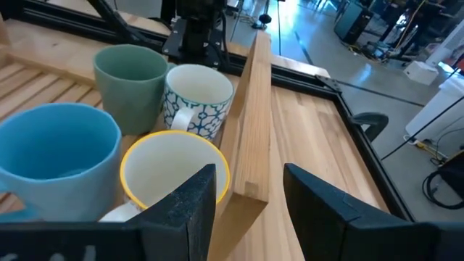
For a straight-on approach to the teal-green mug at (131, 68), what lateral and vertical repositioning does the gripper need first? I need it in m.
Answer: Left 0.147 m / up 0.024 m
In image terms, is the bright blue mug at (60, 138) left of the end effector? (Y/N)
Answer: Y
Side offset from my fingertips to the yellow-rimmed mug at (171, 153)? I need it in m.
Answer: Left 0.064 m
